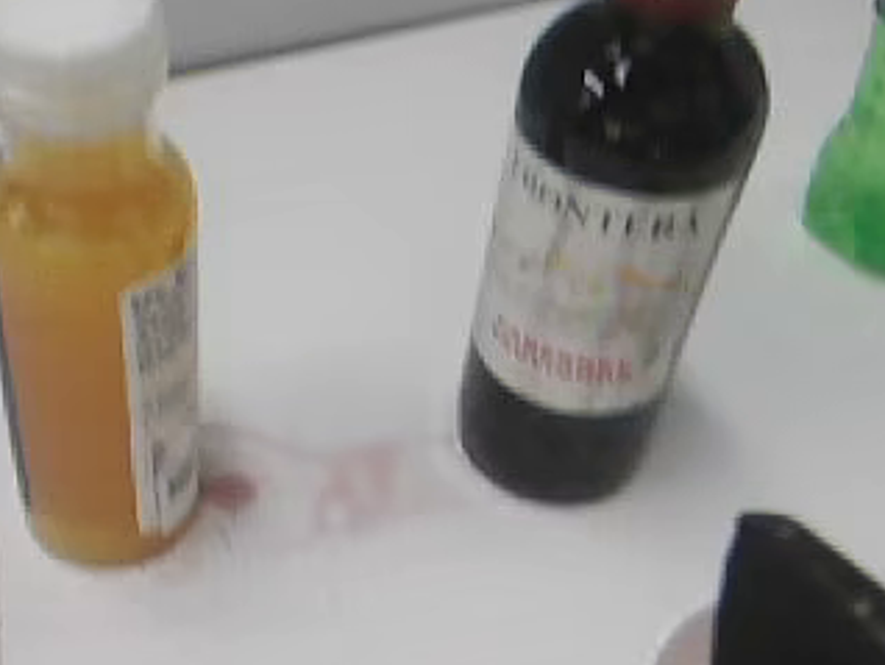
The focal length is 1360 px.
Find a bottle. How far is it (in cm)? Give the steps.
Location: (638, 123)
Opposite edges: (524, 69), (753, 156)
Size in pixels = √((753 − 524)² + (156 − 69)²) = 245 px
Actual size ≈ 5.7 cm
Distance = focal length × actual size ÷ size in pixels = 1360 × 5.7 ÷ 245 = 31.6 cm
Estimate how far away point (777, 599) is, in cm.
10.4
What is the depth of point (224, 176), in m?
0.513
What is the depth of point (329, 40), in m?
0.579
